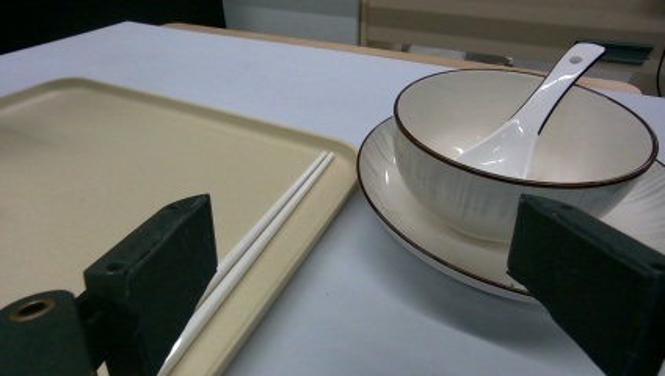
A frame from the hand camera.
Q: Compare the point at (33, 99) with the point at (527, 129): which one is closer to the camera?
A: the point at (33, 99)
B: the point at (527, 129)
A: B
Q: In the actual world, the point at (385, 180) is how far from the point at (135, 101)?
A: 56.2 cm
B: 113.4 cm
C: 13.8 cm
D: 27.9 cm
A: D
Q: Compare the depth of the point at (372, 285) and the point at (457, 66). Which is farther?
A: the point at (372, 285)
B: the point at (457, 66)
A: B
Q: depth from camera for the point at (620, 199)
A: 2.0 cm
B: 7.3 cm
C: 14.0 cm
D: 3.8 cm
A: C
Q: Say whether the point at (135, 101) sits closer to the lens than the point at (385, 180) does.
A: No
B: Yes
A: A
Q: How far is the point at (620, 199) located from the point at (457, 66)?
A: 34.0 cm
B: 57.3 cm
A: A
Q: Could you tell me how far apart the point at (372, 285) and the point at (527, 129) really are?
A: 12.2 cm
B: 26.2 cm
C: 121.8 cm
D: 56.6 cm
A: A
